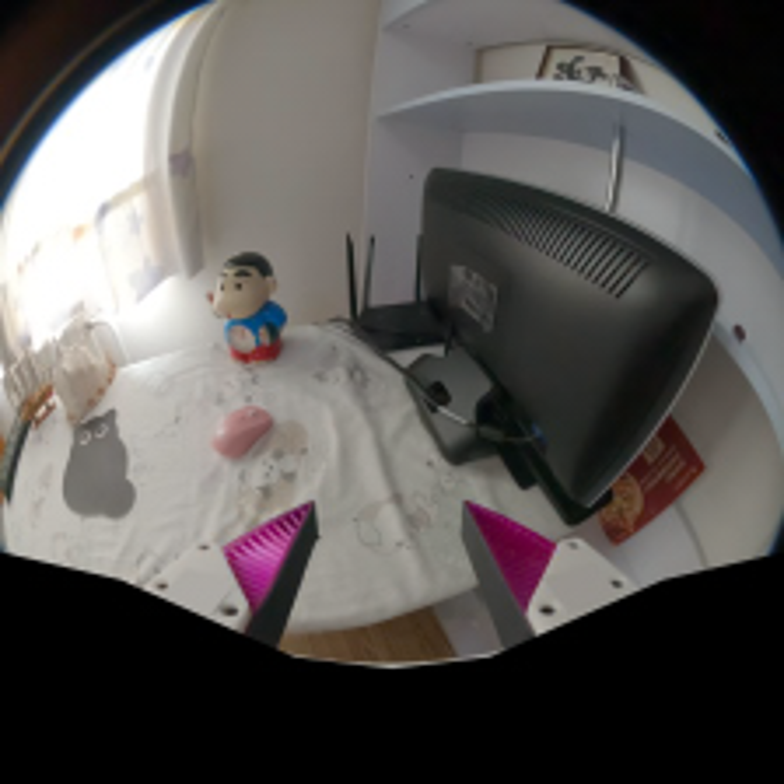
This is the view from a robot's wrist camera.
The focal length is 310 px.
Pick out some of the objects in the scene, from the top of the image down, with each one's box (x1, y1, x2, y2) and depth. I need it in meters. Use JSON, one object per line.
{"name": "black computer monitor", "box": [420, 168, 718, 522], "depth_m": 0.234}
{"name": "cartoon boy figurine", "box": [206, 252, 287, 364], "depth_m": 0.476}
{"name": "pink computer mouse", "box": [214, 406, 273, 458], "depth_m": 0.440}

